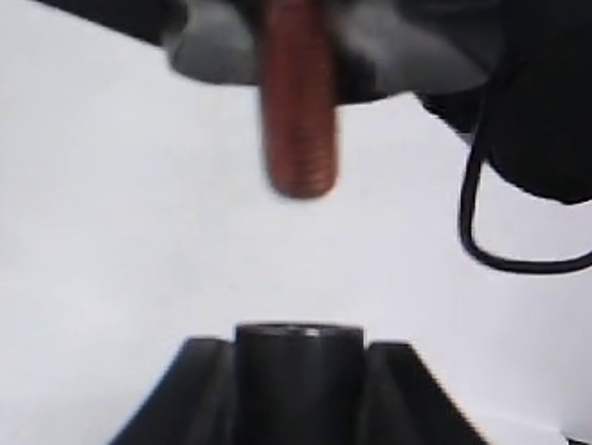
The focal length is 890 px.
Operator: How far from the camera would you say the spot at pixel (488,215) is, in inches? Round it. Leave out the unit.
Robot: 27
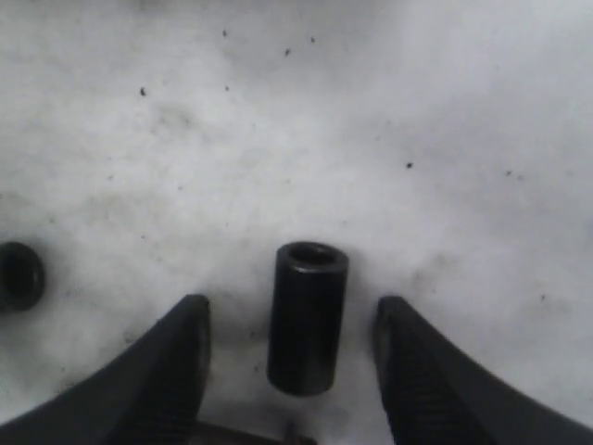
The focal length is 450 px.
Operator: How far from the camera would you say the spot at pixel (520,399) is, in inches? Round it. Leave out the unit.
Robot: 3
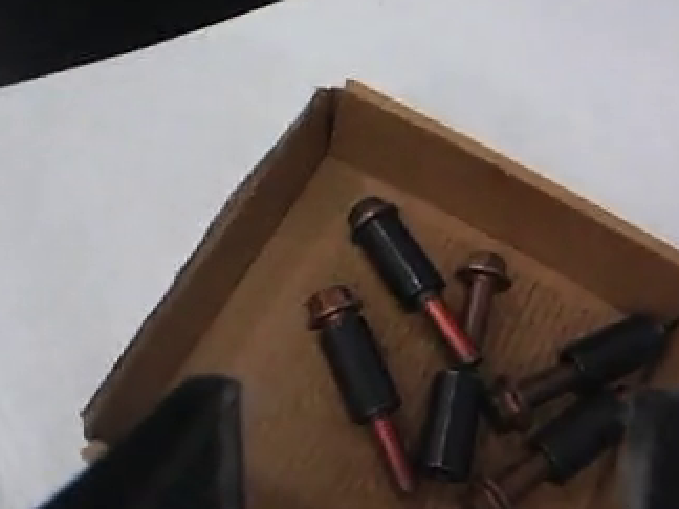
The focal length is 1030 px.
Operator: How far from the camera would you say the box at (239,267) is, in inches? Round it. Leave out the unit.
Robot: 15
